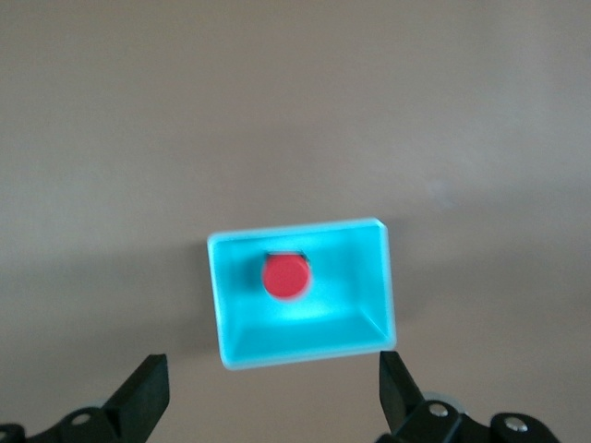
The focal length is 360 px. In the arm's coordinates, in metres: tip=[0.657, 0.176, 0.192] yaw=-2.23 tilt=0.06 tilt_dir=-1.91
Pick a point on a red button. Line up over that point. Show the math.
Red button: pixel (284, 278)
Spot straight below the gripper: (276, 293)
Error right in the picture ≈ 0.007 m
Error up in the picture ≈ 0.013 m
Picture right, in the arm's axes = (cos(yaw), sin(yaw)) = (cos(-2.23), sin(-2.23)) = (-0.612, -0.790)
Picture up, in the arm's axes = (-sin(yaw), cos(yaw)) = (0.790, -0.612)
Move = error right × picture right + error up × picture up = 0.007 × (-0.612, -0.790) + 0.013 × (0.790, -0.612) = (0.006, -0.013) m
New position = tip + move = (0.657, 0.176) + (0.006, -0.013) = (0.663, 0.163) m
Length of the move = √(0.006² + (-0.013)²) = 0.014 m
Already lined up (within 0.02 m)? 0.014 < 0.02, so yes
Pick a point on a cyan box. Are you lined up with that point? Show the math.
Cyan box: pixel (222, 304)
Spot straight below the gripper: (276, 293)
Error right in the picture ≈ -0.045 m
Error up in the picture ≈ -0.011 m
Picture right, in the arm's axes = (cos(yaw), sin(yaw)) = (cos(-2.23), sin(-2.23)) = (-0.612, -0.790)
Picture up, in the arm's axes = (-sin(yaw), cos(yaw)) = (0.790, -0.612)
Move = error right × picture right + error up × picture up = -0.045 × (-0.612, -0.790) + (-0.011) × (0.790, -0.612) = (0.019, 0.042) m
New position = tip + move = (0.657, 0.176) + (0.019, 0.042) = (0.676, 0.218) m
Length of the move = √(0.019² + 0.042²) = 0.046 m
Lined up (within 0.02 m)? 0.046 ≥ 0.02, so no
